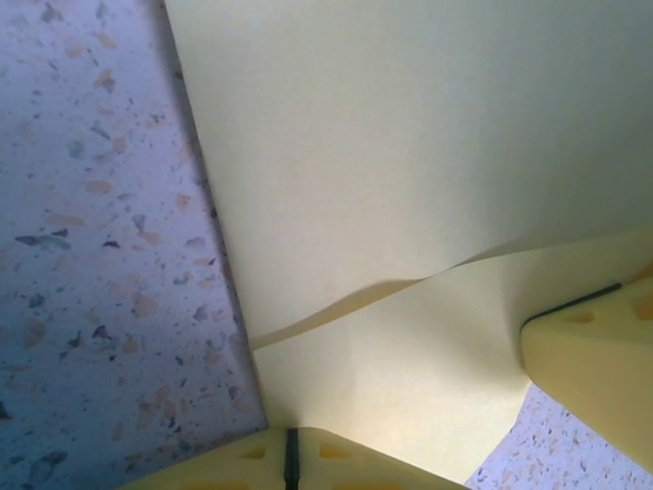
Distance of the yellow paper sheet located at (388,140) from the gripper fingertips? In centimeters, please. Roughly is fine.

7 centimeters

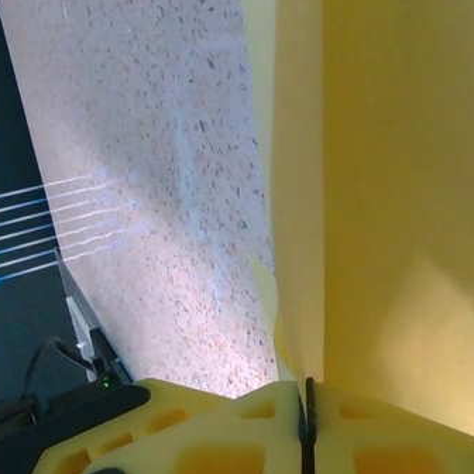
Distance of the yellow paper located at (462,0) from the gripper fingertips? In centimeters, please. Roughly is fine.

7 centimeters

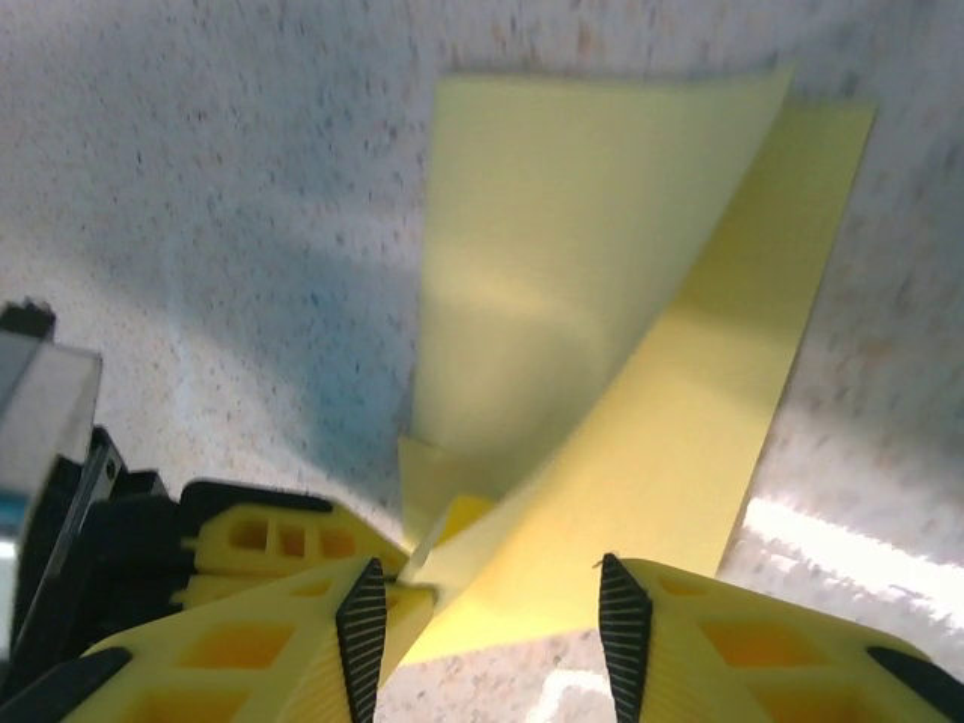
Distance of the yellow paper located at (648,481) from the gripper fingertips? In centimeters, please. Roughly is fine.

6 centimeters

